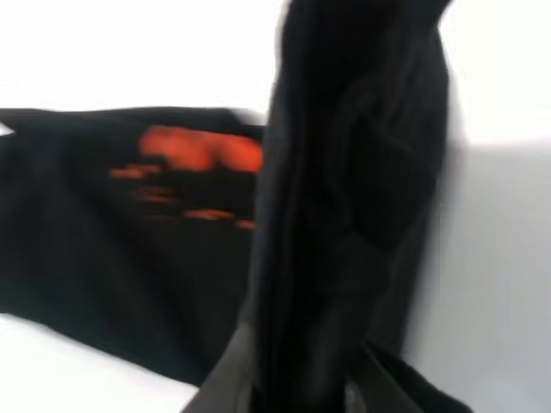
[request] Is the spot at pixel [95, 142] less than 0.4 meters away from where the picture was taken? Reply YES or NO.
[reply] YES
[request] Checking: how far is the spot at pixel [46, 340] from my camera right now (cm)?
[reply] It's 32.7 centimeters away.
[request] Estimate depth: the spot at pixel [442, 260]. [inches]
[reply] The depth is 10.8 inches.
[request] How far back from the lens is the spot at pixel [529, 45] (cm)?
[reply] About 27.6 centimeters.
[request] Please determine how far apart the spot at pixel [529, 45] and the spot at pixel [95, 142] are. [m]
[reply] 0.250 meters
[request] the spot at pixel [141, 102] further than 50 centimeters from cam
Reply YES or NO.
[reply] NO
